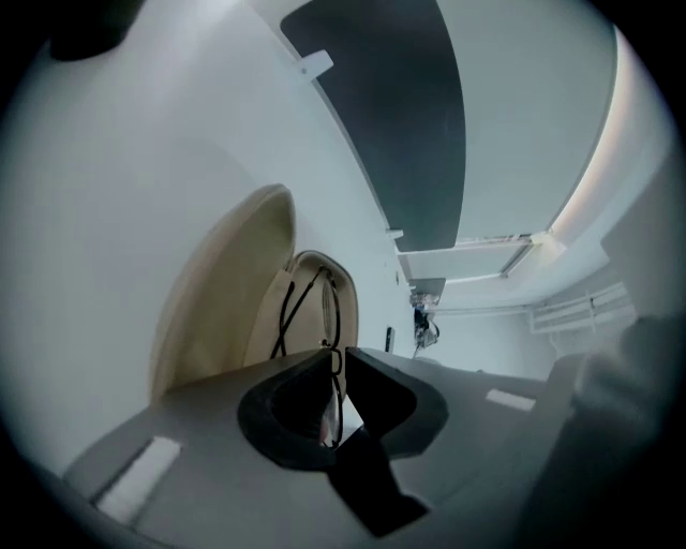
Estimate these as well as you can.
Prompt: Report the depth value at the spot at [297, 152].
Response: 16.9 centimetres

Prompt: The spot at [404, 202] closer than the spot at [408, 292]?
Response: Yes

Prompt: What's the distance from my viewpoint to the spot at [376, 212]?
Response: 46.2 centimetres

